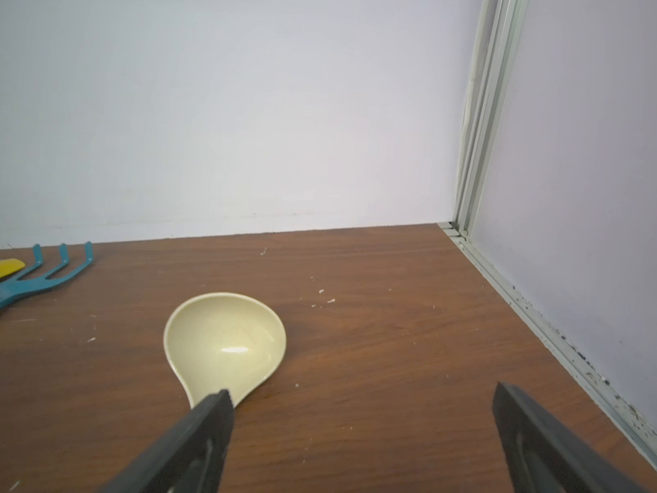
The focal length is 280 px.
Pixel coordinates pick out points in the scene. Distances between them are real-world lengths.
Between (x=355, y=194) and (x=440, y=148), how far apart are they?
0.530 feet

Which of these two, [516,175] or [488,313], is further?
[516,175]

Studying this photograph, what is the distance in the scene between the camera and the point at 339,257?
0.422m

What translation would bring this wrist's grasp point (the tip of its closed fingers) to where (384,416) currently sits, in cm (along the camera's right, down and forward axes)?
(3.7, 7.4, 12.0)

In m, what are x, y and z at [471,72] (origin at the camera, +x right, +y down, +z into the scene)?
(0.223, -0.252, 0.413)

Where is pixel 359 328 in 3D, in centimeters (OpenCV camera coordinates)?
(3.5, 8.3, 29.7)

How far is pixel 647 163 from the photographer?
223 mm

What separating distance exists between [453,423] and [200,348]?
21.8 centimetres

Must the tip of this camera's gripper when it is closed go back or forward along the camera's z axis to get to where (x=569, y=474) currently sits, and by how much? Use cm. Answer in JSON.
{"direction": "back", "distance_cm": 3.7}

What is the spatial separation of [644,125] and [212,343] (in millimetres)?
429

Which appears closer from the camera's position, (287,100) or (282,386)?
(282,386)

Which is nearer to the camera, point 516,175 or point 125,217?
point 516,175

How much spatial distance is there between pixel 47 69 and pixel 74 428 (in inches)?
15.62

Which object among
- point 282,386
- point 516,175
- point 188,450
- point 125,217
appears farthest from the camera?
point 125,217

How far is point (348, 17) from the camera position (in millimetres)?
368

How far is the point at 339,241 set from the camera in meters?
0.462

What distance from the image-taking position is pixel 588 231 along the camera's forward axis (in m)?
0.278

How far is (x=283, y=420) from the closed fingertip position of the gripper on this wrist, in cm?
15.0

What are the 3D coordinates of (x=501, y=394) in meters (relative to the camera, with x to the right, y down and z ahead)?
(0.058, 0.046, 0.087)

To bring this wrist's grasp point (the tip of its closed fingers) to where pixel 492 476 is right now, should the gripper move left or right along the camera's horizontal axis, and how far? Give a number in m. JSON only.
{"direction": "right", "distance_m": 0.101}

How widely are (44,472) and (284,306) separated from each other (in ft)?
0.681

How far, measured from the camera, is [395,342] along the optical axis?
0.912ft

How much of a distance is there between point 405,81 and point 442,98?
6.8cm

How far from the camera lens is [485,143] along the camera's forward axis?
1.380 ft

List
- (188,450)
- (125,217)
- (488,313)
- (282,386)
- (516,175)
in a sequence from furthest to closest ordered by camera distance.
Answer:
(125,217) → (516,175) → (488,313) → (282,386) → (188,450)

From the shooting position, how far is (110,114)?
400 millimetres

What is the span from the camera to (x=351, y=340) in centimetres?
28.3
